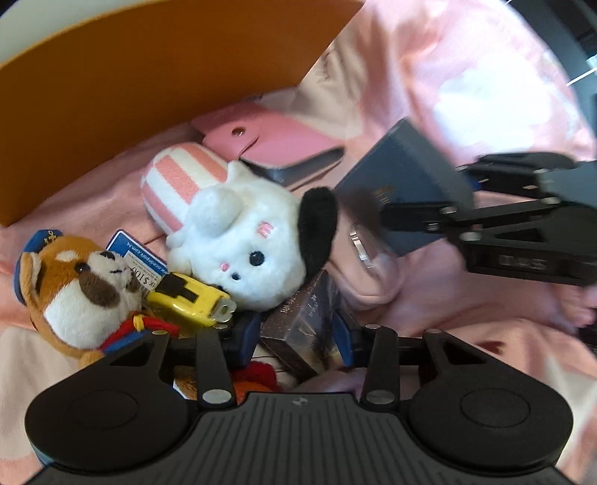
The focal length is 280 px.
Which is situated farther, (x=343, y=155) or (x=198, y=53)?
(x=343, y=155)

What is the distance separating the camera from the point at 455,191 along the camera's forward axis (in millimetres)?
140

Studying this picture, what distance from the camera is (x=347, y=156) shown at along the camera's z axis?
0.749 feet

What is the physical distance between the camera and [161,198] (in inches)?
5.20

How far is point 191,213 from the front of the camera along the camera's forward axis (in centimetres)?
12.5

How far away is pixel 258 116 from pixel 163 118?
0.242 ft

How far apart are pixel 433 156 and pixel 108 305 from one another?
182mm

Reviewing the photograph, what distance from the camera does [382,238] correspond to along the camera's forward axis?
185 millimetres

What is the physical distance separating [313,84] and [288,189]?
0.505 ft

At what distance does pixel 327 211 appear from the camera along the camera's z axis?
141mm

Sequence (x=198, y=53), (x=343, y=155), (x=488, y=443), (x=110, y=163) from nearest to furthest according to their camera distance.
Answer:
(x=488, y=443) → (x=198, y=53) → (x=110, y=163) → (x=343, y=155)

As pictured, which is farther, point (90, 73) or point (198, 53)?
point (198, 53)

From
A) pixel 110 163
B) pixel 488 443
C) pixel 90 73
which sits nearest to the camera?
pixel 488 443

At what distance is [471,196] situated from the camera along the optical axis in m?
0.14

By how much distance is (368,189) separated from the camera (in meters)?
0.17

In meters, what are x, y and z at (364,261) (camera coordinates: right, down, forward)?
(0.045, 0.008, 0.188)

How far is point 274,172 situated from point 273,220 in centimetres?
4.2

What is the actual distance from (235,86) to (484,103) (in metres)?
0.25

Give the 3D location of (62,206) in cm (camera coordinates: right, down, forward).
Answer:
(-15.8, -2.9, 13.4)

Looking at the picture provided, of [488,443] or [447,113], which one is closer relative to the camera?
[488,443]

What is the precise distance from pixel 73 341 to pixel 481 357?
0.15 metres

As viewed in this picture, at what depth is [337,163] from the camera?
0.660ft

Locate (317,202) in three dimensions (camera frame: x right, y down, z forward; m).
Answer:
(0.009, -0.024, 0.140)
